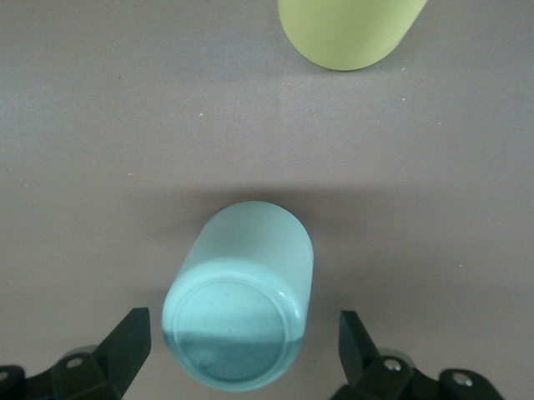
Tell me whether the hand should shift up or down, as the wrist camera sees it, to point at the light blue cup at (238, 299).
up

Camera distance of the yellow cup at (344, 35)?
approx. 14.3 cm

In the left-right direction, how far is the yellow cup at (344, 35) from the fingers?
right 4.4 cm

The light blue cup at (238, 299) — depth?
approx. 11.9 cm

left/right distance from the fingertips to the light blue cup at (238, 299)
left 0.1 cm

